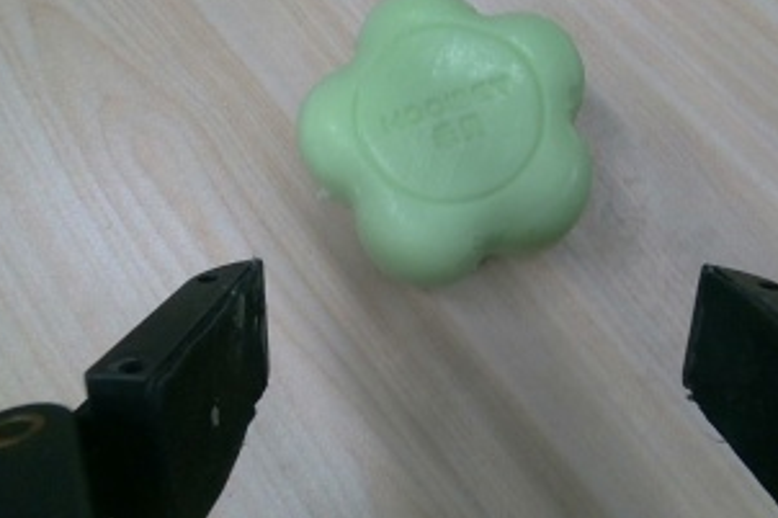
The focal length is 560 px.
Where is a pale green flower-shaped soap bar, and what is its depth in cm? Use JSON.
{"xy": [439, 140], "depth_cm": 11.3}
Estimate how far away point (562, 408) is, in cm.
13.8
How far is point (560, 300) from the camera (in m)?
0.142
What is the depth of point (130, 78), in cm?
15.6
